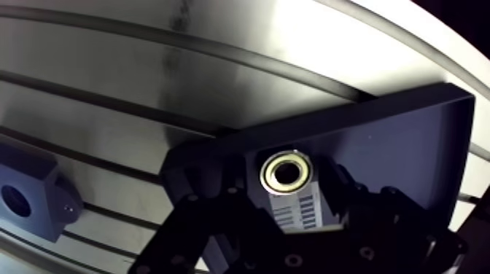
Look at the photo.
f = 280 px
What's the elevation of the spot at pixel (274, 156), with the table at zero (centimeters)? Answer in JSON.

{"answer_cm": 1.5}

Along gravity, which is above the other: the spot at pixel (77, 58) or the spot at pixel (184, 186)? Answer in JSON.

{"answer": "spot at pixel (184, 186)"}

